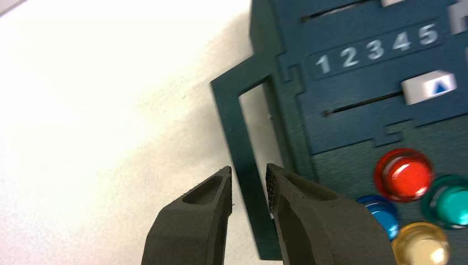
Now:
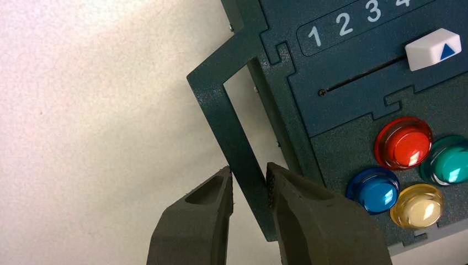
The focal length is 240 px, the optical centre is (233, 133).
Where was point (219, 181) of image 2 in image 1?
on the gripper
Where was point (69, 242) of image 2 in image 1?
out of view
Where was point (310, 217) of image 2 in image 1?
on the gripper
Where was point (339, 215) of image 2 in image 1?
on the gripper
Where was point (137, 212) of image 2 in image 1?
out of view
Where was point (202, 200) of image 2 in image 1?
on the gripper
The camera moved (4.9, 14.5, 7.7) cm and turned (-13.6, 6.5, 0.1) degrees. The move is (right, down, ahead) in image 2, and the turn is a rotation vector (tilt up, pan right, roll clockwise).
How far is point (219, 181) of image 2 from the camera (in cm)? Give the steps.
In image 1: it moves with the camera, so can't triangulate
Depth by eye ≈ 11.0 cm
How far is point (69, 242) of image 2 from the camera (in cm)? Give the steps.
In image 1: out of view, so can't triangulate
Depth by eye ≈ 24.7 cm
